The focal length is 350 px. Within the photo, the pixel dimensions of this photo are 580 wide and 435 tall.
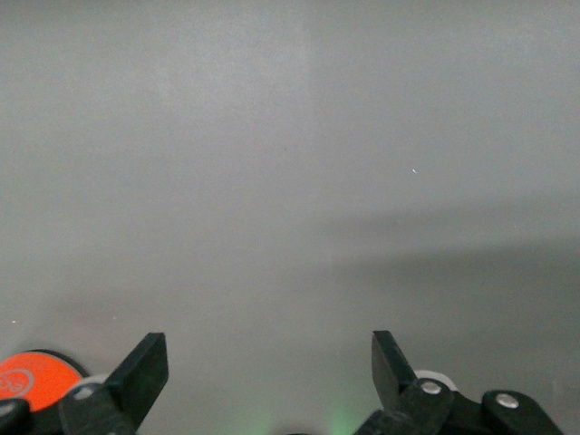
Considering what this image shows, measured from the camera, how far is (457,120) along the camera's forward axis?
1.627ft

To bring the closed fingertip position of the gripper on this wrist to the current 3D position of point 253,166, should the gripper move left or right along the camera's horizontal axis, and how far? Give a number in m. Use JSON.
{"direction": "left", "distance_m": 0.049}

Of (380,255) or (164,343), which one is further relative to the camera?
(380,255)

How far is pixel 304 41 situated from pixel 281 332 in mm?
451

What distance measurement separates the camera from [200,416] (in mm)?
644

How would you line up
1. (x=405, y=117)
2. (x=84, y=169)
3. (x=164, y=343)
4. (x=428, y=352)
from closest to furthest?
(x=164, y=343)
(x=405, y=117)
(x=84, y=169)
(x=428, y=352)

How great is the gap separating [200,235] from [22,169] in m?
0.302

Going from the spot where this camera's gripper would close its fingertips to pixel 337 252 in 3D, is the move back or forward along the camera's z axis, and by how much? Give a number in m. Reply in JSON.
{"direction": "forward", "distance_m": 0.389}

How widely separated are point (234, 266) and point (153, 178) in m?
0.187

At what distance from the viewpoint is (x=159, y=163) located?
537 mm

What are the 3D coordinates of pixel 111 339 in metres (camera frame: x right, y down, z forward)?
(-0.322, 0.209, 0.617)

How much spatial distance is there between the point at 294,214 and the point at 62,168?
1.224 ft

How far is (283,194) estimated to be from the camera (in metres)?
0.537

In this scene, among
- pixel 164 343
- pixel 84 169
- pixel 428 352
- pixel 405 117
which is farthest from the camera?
pixel 428 352

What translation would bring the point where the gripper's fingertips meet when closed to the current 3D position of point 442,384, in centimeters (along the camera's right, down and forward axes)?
(5.6, -1.2, -5.8)

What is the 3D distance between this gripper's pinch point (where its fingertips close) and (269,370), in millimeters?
490

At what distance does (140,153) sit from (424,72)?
43.1 cm

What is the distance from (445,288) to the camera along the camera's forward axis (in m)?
0.557

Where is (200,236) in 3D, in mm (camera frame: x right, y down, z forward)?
(-147, 23, 561)

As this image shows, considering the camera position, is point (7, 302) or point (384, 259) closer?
point (384, 259)

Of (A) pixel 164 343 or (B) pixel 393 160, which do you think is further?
(B) pixel 393 160

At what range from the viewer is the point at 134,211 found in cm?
55.9

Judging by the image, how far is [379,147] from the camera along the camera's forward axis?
0.511 metres

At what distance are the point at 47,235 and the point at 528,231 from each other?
0.766 m

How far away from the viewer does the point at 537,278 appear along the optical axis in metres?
0.543

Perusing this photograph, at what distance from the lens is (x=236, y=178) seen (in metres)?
0.535

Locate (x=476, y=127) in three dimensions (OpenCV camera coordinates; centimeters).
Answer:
(26.1, -13.4, 49.7)
